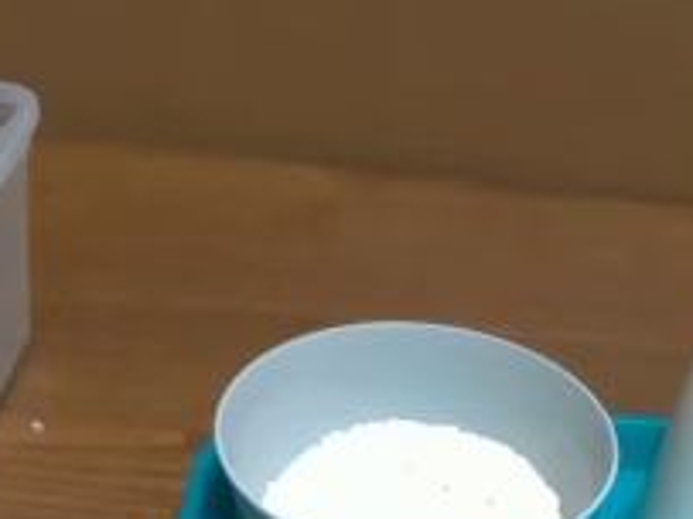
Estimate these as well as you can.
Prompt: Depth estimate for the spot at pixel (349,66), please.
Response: 59.9 centimetres

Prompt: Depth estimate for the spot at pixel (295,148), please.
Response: 62.2 centimetres

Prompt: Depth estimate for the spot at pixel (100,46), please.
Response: 61.1 centimetres

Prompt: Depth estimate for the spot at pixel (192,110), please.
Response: 62.1 centimetres

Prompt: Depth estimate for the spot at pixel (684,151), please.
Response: 59.4 centimetres

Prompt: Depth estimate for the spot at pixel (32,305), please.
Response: 47.3 centimetres

